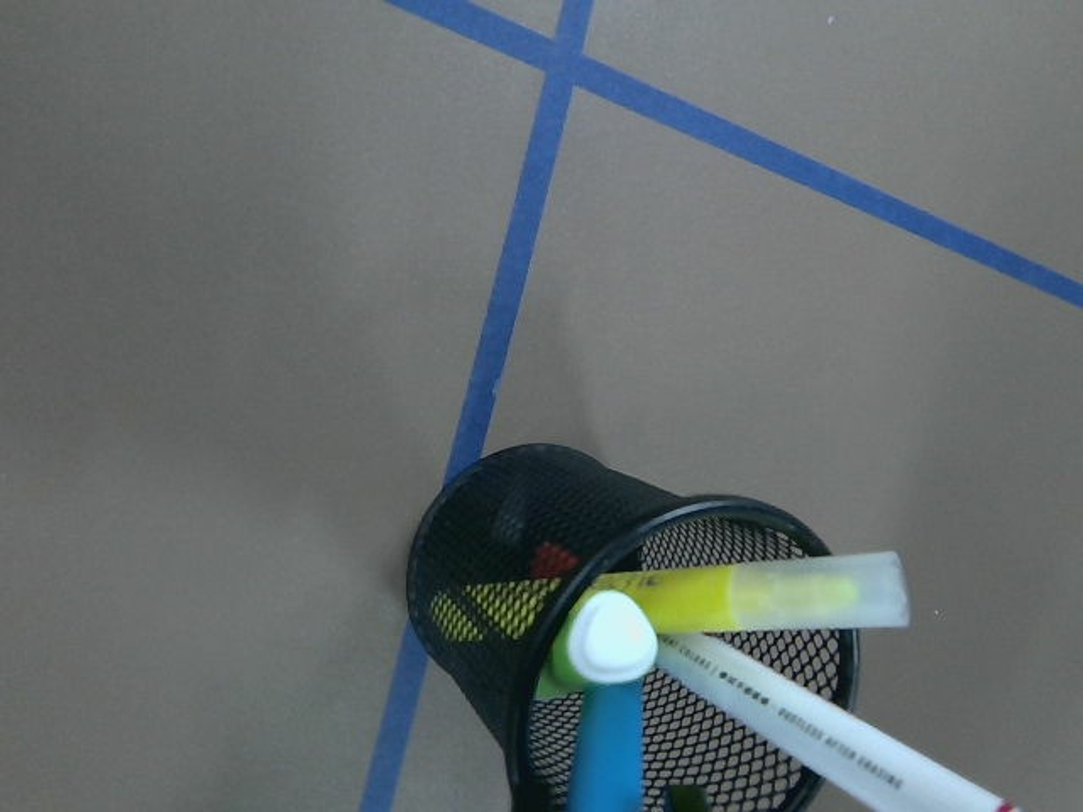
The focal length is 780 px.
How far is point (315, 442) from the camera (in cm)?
22.5
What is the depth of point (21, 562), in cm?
19.8
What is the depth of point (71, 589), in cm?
20.3
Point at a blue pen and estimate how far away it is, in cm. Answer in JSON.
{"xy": [606, 770], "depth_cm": 13.4}
